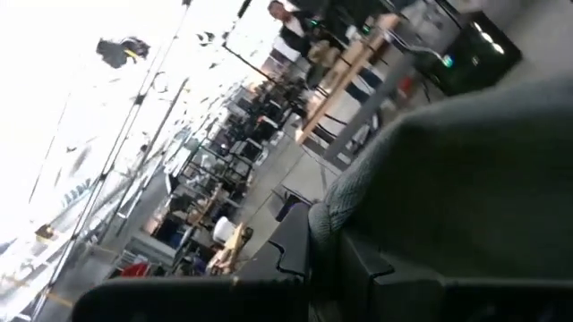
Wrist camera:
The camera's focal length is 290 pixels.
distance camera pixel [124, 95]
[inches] 142.5
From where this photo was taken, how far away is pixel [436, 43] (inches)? 81.2
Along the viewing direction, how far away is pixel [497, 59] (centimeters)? 197.6
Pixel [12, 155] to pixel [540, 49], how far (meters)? 4.637
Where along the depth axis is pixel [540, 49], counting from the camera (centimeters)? 187.1
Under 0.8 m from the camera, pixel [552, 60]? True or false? False.
